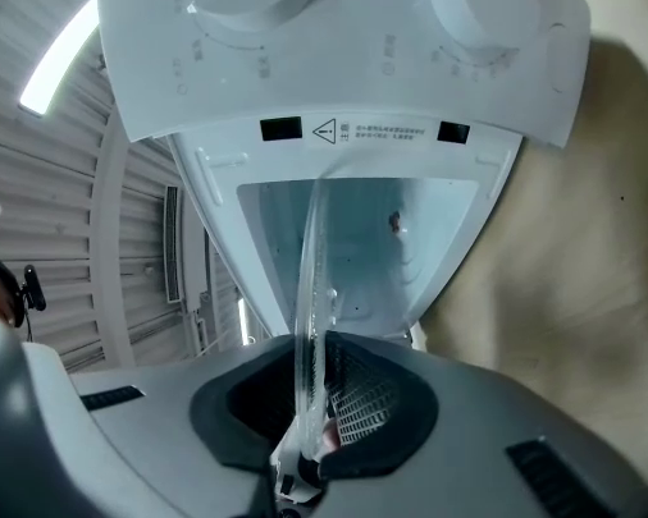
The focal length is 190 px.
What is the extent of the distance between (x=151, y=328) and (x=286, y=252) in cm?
261.6

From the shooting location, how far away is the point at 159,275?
6.574 ft

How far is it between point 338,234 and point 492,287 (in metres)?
0.345

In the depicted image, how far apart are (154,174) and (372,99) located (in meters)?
2.898

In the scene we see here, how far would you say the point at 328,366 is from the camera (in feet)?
0.348

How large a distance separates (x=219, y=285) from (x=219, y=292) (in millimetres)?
120

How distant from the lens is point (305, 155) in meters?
0.099

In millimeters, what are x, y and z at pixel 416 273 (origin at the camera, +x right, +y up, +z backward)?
(124, -21, -246)

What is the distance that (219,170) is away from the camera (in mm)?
100

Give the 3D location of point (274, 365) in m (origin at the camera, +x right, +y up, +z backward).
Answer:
(-0.022, -0.048, -0.081)

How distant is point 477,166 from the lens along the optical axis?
0.104m

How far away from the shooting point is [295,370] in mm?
96

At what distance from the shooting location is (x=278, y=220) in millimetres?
338

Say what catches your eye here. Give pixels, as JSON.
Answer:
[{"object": "plate", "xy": [310, 279]}]

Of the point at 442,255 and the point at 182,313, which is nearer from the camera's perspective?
the point at 442,255

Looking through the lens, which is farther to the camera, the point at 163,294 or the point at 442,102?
the point at 163,294

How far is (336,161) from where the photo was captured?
0.336 ft

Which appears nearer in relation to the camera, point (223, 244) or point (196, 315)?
point (223, 244)
